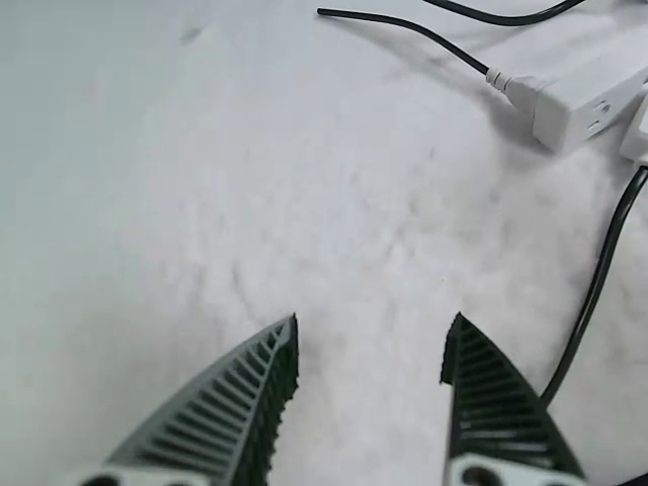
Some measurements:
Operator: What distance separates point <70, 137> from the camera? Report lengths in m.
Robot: 0.295
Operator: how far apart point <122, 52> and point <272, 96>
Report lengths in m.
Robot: 0.131
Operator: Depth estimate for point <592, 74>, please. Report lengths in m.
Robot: 0.202
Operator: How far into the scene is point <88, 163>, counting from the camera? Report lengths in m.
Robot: 0.280
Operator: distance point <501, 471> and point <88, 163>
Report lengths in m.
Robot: 0.283
